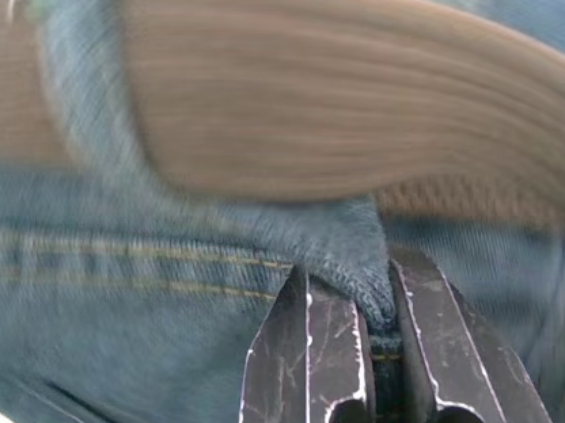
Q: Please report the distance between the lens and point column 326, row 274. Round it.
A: 8 cm
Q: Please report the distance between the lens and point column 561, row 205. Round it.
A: 9 cm
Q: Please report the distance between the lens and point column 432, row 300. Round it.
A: 7 cm
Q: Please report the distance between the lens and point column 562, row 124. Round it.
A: 8 cm
